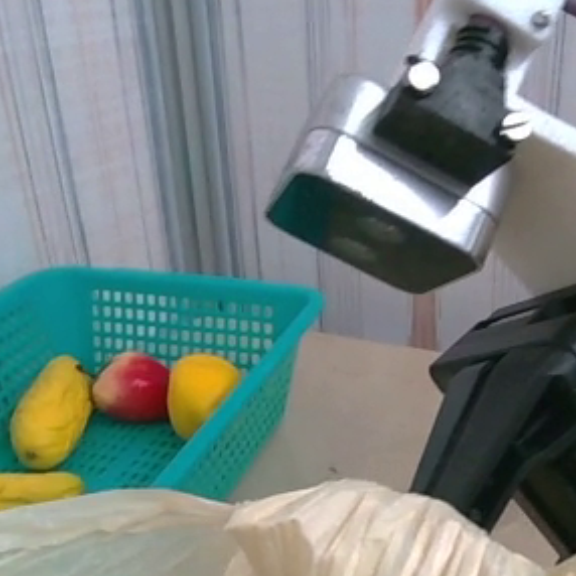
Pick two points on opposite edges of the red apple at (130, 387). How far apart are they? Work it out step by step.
True span: about 5.8 cm
Endpoints: (130, 351), (130, 421)
Apparent span = 421 - 351 = 70 px
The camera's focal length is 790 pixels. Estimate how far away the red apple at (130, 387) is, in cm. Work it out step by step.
Distance = focal length * true span / apparent span = 790 * 5.8 / 70 = 65.5 cm
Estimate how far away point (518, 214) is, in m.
0.170
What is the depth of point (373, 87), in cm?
14.6
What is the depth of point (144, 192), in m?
0.790
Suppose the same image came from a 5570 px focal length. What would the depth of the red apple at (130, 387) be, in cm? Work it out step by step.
Distance = focal length * true span / apparent span = 5570 * 5.8 / 70 = 461.5 cm
